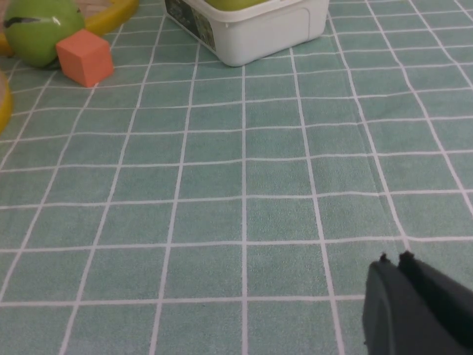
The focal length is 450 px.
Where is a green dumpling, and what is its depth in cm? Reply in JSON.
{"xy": [42, 21], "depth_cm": 41.7}
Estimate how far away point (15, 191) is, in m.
0.330
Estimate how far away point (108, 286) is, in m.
0.262
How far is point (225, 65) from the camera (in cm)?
44.0
